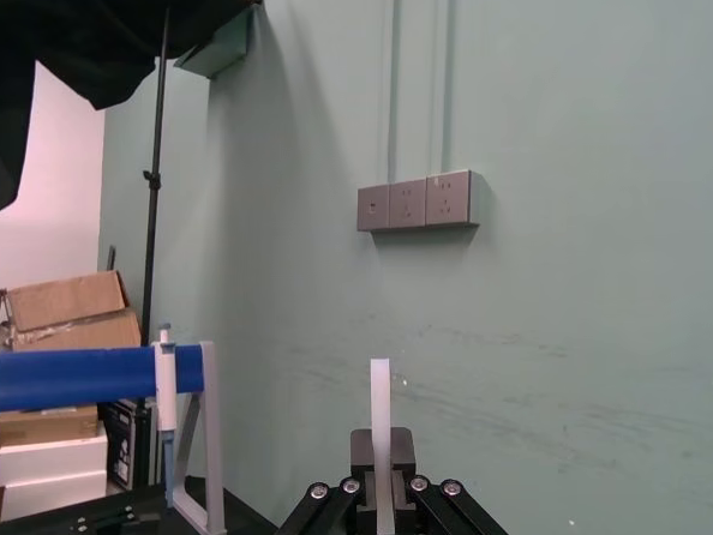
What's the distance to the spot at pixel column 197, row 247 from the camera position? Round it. 1.6 m
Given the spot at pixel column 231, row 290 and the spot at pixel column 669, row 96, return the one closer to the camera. the spot at pixel column 669, row 96
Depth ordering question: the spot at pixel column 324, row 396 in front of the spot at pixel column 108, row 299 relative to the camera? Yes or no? yes
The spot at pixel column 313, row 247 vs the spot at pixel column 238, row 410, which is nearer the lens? the spot at pixel column 313, row 247
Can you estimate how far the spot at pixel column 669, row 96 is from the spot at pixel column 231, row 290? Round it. 1.1 m
